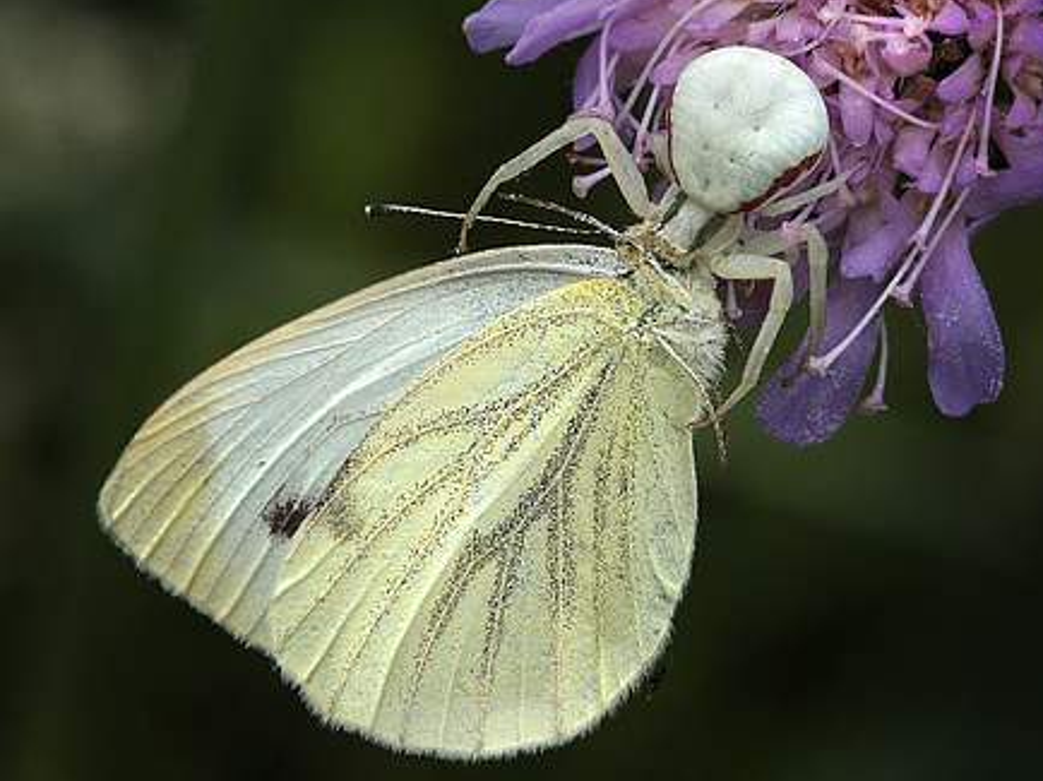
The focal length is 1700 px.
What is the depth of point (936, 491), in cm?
11.9
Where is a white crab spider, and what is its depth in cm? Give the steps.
Location: (719, 181)
Edges: (575, 118), (825, 282)
Apparent size = √((825 - 575)² + (282 - 118)²) = 299 px
Actual size ≈ 1.5 cm
Depth = focal length × actual size / apparent size = 1700 × 1.5 / 299 = 8.5 cm
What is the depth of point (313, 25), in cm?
12.8
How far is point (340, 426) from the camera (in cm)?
9.9
